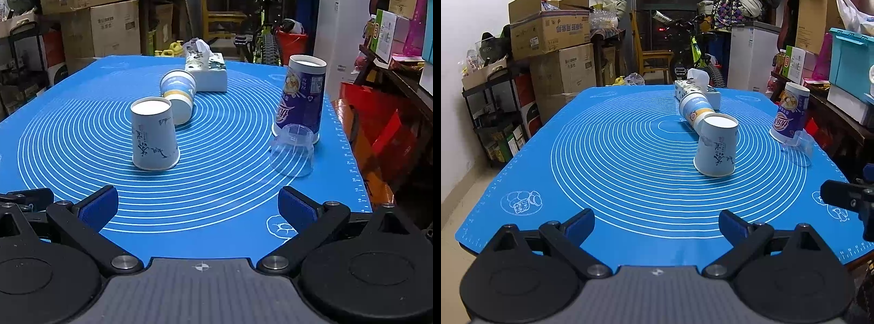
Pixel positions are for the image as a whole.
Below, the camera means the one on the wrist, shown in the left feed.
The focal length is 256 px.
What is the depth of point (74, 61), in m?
1.17
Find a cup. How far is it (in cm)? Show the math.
Position in the image: (155, 134)
Endpoints: (153, 96), (156, 171)
Size in the image = sqrt((156 - 153)**2 + (171 - 96)**2) = 75 px
Physical size ~ 9.6 cm
Distance from the camera = focal length * physical size / size in the image = 256 * 9.6 / 75 = 32.8 cm
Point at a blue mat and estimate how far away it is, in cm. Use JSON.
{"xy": [237, 197], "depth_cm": 28.0}
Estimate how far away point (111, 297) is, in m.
0.04
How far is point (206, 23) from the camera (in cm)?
203.9
